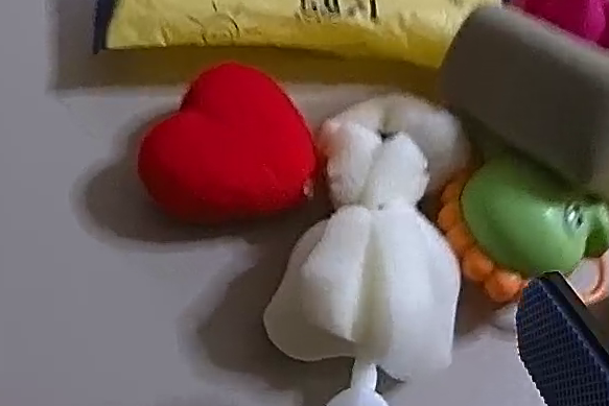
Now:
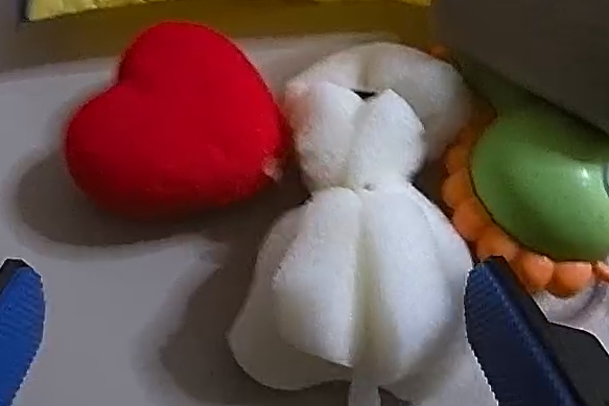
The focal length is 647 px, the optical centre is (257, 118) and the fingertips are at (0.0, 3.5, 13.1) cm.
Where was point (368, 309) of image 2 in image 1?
[371, 302]
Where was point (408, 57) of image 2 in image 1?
[421, 109]
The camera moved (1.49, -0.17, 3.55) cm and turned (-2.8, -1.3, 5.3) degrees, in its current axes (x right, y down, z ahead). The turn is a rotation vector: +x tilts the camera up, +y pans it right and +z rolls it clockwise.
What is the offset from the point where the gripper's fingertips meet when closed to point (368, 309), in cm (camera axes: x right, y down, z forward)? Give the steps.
Same point in image 1: (371, 302)
Lens distortion: small
Corrected for the turn = (371, 302) rotated by (2.8, 1.3, -5.3) degrees = (400, 257)
Shift in y = 257 - 309 = -52 px
Pixels from centre = 257 - 118 = 139 px
Depth = (focal length * move down - pixels from centre * move ahead) / shift = (647 * (-0.17) - 139 * 3.55) / (-52) = (-109.99 - 493.45) / (-52) = -603.44 / (-52) = 11.6 cm
Right of the camera ~ 2.1 cm
Down from the camera ~ 3.6 cm
From the fingertips = (right, down, depth) - fingertips = (2.1, 3.6, 11.6) - (0.0, 3.5, 13.1) = (2.1, 0.1, -1.5) cm
Between the fingers? maybe
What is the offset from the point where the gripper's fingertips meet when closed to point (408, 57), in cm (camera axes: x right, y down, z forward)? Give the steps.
Same point in image 1: (421, 109)
Lens distortion: too large to triangulate
Depth by eye ~ 13.8 cm
Right of the camera = (x - centre x) * depth / focal length = (408 - 257) * 13.8 / 647 = 3.2 cm
Down from the camera = (y - centre y) * depth / focal length = (57 - 118) * 13.8 / 647 = -1.3 cm
From the fingertips = (right, down, depth) - fingertips = (3.2, -1.3, 13.8) - (0.0, 3.5, 13.1) = (3.2, -4.8, 0.7) cm
Between the fingers? no
